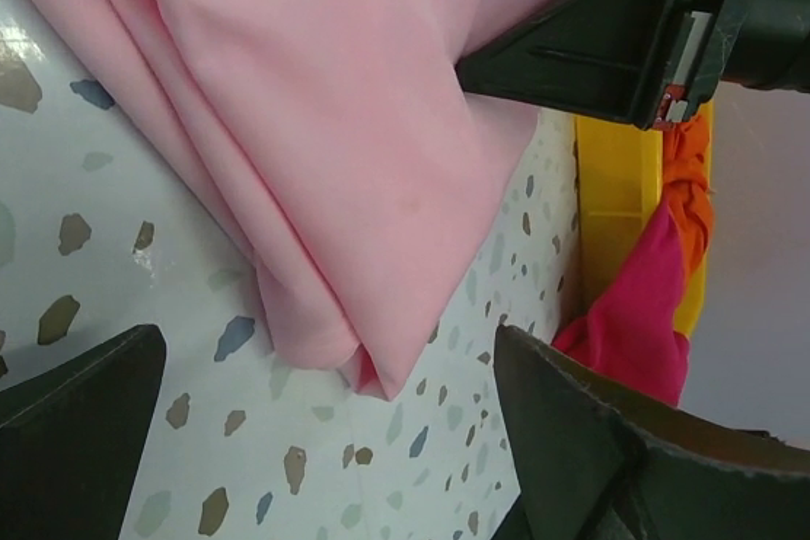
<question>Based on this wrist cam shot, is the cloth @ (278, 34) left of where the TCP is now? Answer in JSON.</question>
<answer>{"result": true}</answer>
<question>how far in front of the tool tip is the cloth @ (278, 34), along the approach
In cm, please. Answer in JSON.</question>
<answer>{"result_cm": 7.2}</answer>
